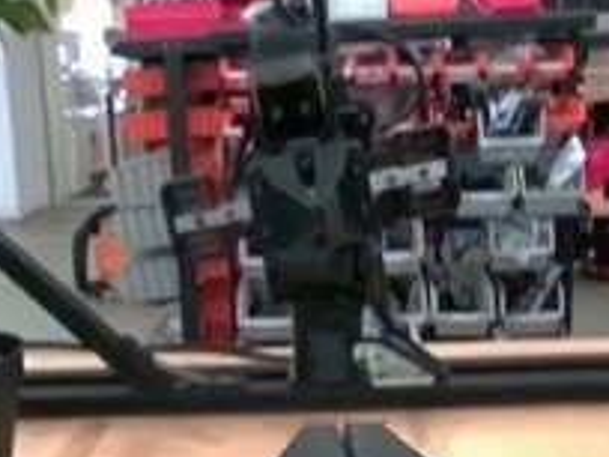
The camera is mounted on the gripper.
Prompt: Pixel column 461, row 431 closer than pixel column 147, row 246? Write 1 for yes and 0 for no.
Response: 1

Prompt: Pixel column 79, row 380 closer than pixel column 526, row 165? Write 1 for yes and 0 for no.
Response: 1

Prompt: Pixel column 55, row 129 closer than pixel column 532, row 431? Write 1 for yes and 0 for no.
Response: 0

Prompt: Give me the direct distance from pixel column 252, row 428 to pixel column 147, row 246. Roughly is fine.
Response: 94in

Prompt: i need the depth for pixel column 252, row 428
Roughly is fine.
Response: 29in

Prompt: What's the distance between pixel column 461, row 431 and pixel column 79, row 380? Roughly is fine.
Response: 13in

